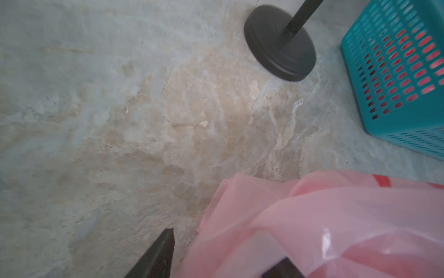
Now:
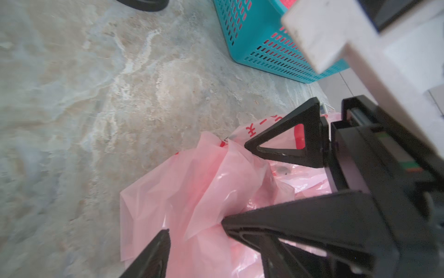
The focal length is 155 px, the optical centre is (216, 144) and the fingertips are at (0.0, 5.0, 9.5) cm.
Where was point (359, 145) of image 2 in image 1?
out of view
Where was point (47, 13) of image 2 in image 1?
[228, 92]
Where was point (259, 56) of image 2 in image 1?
[409, 136]
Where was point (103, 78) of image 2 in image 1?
[261, 155]
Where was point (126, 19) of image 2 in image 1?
[278, 91]
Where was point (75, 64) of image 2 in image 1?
[243, 140]
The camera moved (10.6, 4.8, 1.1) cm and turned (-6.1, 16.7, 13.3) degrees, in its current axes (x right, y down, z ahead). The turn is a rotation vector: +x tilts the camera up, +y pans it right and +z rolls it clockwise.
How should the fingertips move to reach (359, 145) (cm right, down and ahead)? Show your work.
Match in image 1: out of view, so can't triangulate
Depth ≈ 8.0 cm
Right of the camera = (x − centre x) × depth / focal length = (359 − 216) × 8.0 / 155 = 7.4 cm
Down from the camera = (y − centre y) × depth / focal length = (145 − 144) × 8.0 / 155 = 0.1 cm
Offset = (right, down, depth) − fingertips = (7.4, 0.1, 8.0) − (0.0, 5.0, 9.5) = (7.4, -4.9, -1.5) cm
Is that point where the fingertips would close? no
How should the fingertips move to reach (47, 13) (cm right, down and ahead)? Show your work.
Match in image 1: (228, 92)
Lens distortion: small
Corrected for the turn = (228, 92) rotated by (6.1, -16.7, -13.3) degrees = (167, 75)
Disparity in x = 167 − 47 = 120 px
Pixels from centre = 167 − 216 = -49 px
Depth = (focal length × move right − pixels from centre × move ahead) / disparity = (155 × 10.6 − (-49) × 1.1) / 120 = (1643 − (-53.9)) / 120 = 1696.9 / 120 = 14.1 cm
Right of the camera ≈ -15.4 cm
Down from the camera ≈ -11.1 cm
Offset = (right, down, depth) − fingertips = (-15.4, -11.1, 14.1) − (0.0, 5.0, 9.5) = (-15.4, -16.1, 4.6) cm
Is that point where the fingertips would close? no
